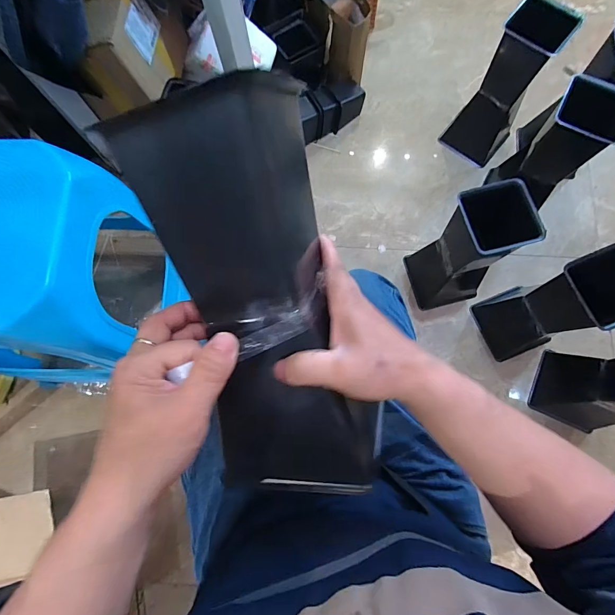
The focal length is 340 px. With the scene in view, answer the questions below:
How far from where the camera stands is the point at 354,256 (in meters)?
0.879

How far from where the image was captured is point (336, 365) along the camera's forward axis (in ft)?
0.785

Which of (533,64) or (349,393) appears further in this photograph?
(533,64)

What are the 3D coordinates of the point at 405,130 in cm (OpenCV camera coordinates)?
(27.4, -49.2, 97.6)

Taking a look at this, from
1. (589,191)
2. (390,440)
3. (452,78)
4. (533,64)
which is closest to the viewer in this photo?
(390,440)

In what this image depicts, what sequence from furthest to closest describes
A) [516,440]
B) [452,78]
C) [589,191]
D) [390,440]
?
[452,78] > [589,191] > [390,440] > [516,440]

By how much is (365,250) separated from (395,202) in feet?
0.529

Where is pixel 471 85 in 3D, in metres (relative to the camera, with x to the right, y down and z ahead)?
(0.450, -0.606, 0.962)

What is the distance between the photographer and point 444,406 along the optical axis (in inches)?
9.61

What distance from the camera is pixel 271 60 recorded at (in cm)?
86.6

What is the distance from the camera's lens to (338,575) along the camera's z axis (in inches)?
9.57

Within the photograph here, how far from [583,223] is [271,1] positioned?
3.276 ft

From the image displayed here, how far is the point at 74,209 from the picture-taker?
1.470 feet

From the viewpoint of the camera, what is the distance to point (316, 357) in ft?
0.807

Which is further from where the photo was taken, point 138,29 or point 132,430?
point 138,29

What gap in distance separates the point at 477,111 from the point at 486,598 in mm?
969

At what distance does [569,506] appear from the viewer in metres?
0.233

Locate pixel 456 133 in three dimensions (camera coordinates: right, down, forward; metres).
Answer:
(0.392, -0.456, 0.917)

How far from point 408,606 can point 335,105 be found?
99.0 cm

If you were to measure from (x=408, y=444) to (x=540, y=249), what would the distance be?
702 millimetres

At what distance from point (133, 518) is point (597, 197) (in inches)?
46.20

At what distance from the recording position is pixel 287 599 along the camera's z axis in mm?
237
